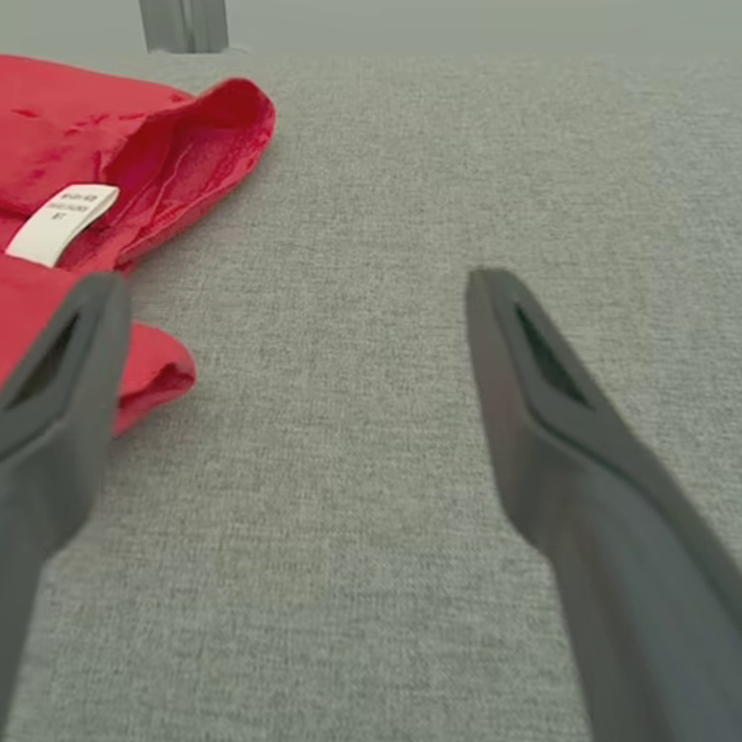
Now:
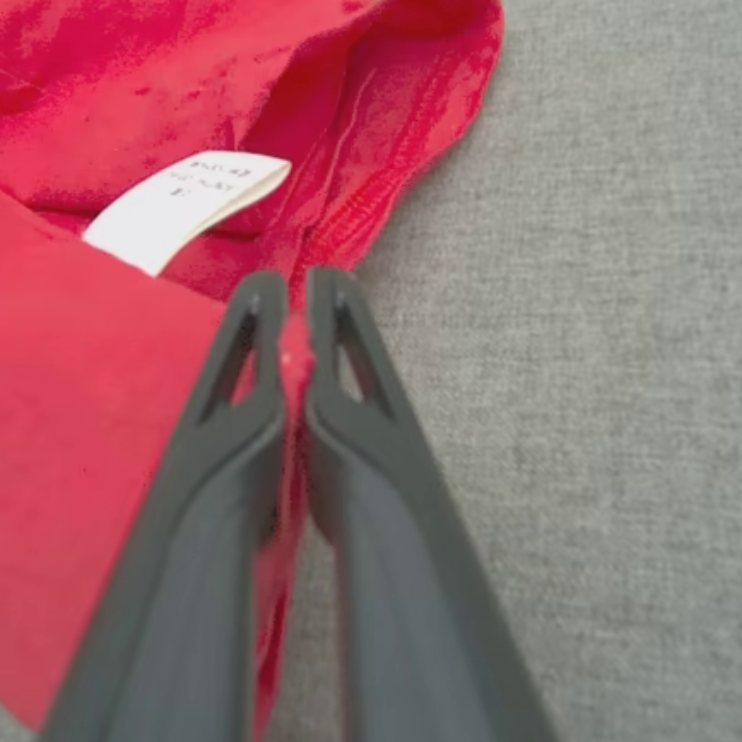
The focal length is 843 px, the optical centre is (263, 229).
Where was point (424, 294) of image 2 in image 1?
[215, 275]
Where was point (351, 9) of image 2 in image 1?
[177, 100]
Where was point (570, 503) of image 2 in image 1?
[286, 375]
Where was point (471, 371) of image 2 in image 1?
[239, 314]
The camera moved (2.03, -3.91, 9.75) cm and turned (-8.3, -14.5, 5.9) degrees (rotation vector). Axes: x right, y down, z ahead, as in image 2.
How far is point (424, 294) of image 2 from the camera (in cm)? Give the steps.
In image 1: (215, 275)
Lens distortion: small
Without the rotation = (215, 275) rotated by (8.3, 14.5, -5.9) degrees = (429, 145)
Shift in y = 145 - 294 = -149 px
Pixels from centre = 145 - 229 = -84 px
Depth = (focal length · move down - pixels from centre · move ahead) / shift = (843 · (-3.91) - (-84) · 9.75) / (-149) = (-3296.13 - (-819)) / (-149) = -2477.13 / (-149) = 16.6 cm
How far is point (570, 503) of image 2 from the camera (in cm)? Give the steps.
In image 1: (286, 375)
Lens distortion: small
Without the rotation = (286, 375) rotated by (8.3, 14.5, -5.9) degrees = (513, 240)
Shift in y = 240 - 503 = -263 px
Pixels from centre = 240 - 229 = 11 px
Depth = (focal length · move down - pixels from centre · move ahead) / shift = (843 · (-3.91) - 11 · 9.75) / (-263) = (-3296.13 - 107.25) / (-263) = -3403.38 / (-263) = 12.9 cm
